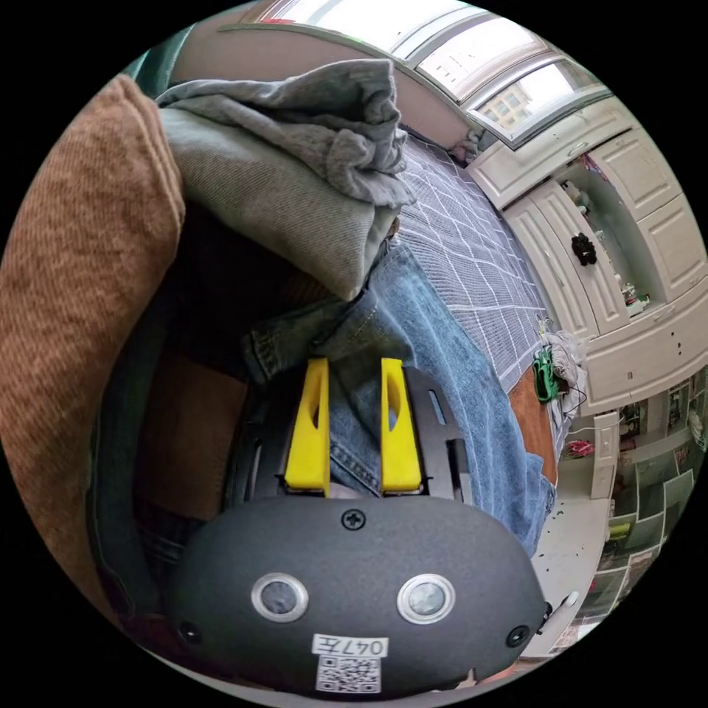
(1) Is point column 492, row 260 more distant from the camera than 50 cm?
Solution: yes
(2) Depth check: is point column 529, row 352 in front of point column 455, row 290 from the camera's point of view?
Solution: no
(3) Point column 534, row 349 and point column 234, row 403: which of them is farther from the lens?
Solution: point column 534, row 349
(4) How far does the camera sit from point column 322, row 258?
Solution: 17.7 cm
(5) Judging from the image, how far is point column 487, row 259 from point column 492, row 260?
Solution: 10.0 cm
